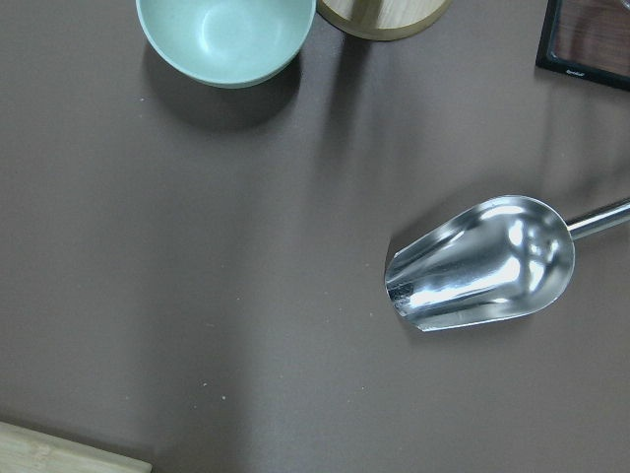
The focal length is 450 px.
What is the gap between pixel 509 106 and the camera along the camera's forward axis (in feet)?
1.34

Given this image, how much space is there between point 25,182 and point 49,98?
0.07m

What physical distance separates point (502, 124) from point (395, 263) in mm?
160

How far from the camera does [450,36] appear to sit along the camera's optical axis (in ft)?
1.34

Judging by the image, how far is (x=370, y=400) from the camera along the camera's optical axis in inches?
15.31

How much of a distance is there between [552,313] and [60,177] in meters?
0.44

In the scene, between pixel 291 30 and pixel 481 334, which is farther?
pixel 481 334

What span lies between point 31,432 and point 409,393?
0.31m

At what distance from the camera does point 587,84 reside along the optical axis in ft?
1.36

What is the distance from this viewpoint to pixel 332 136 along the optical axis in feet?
1.30

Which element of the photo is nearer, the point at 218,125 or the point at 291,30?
the point at 291,30

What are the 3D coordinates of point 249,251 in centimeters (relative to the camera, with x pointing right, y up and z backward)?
(-5.7, -1.4, -38.8)

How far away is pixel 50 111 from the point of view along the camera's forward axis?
383 mm

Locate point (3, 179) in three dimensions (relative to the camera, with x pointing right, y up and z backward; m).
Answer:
(-0.261, 0.046, -0.378)

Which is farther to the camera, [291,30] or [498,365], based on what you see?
[498,365]

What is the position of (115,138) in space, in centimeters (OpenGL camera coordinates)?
(-17.0, 8.2, -38.5)

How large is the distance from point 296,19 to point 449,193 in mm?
194

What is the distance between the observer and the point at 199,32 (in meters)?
0.38

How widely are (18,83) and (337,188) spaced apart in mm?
284

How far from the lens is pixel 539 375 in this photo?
1.310 feet

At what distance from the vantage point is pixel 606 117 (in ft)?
1.36
